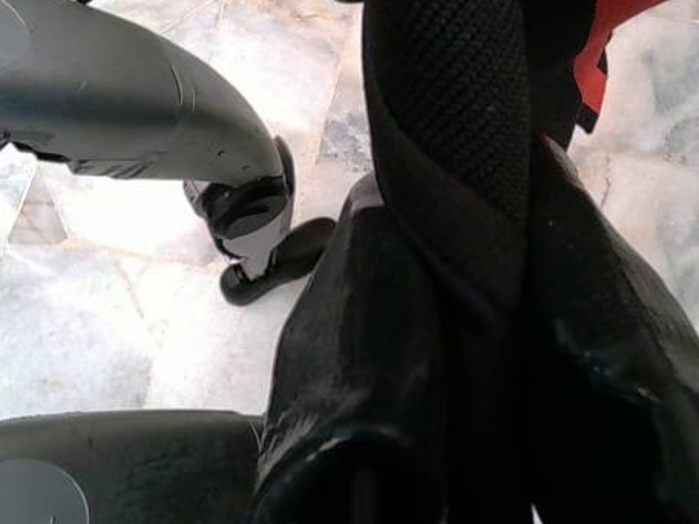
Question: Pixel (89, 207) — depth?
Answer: Looks like 1006 mm.

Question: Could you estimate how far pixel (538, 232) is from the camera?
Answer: Maybe 64 mm.

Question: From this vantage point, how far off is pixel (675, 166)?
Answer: I'd estimate 891 mm.

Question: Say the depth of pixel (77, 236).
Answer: Looks like 995 mm.

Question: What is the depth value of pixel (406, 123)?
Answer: Close to 61 mm.

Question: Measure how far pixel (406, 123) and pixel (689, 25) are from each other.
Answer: Looks like 1113 mm.

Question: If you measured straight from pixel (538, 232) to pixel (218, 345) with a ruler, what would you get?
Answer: Close to 882 mm.

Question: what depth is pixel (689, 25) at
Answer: Maybe 949 mm.

